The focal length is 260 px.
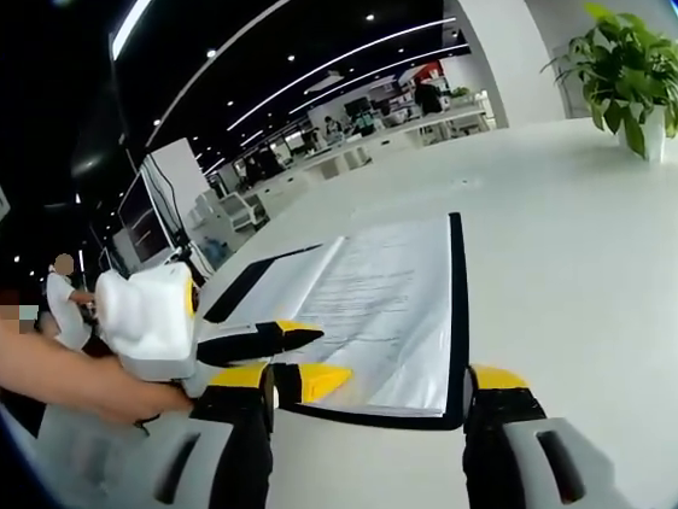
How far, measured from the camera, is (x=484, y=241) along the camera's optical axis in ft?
0.90

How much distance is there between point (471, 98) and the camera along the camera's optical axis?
3.48 meters

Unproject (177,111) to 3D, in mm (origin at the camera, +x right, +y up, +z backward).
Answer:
(-2700, 2321, -3063)

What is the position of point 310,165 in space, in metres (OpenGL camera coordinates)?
(-0.327, 0.984, -2.705)

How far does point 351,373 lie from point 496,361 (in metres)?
0.12

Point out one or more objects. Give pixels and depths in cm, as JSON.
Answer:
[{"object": "folder", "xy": [454, 315], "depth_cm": 20.8}]

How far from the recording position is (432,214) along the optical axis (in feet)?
1.31

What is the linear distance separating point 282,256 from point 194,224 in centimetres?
405.1

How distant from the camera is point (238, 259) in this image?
710 millimetres

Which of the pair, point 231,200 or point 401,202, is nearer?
point 401,202

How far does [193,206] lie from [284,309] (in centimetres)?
443.4

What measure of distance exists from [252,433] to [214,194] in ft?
13.56

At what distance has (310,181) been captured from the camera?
9.111 ft

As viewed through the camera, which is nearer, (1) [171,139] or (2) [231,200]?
(2) [231,200]

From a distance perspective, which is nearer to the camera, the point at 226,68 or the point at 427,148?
the point at 427,148

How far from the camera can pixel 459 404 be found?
13.8cm

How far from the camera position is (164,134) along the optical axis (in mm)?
3383

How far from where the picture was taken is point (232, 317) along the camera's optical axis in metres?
0.41
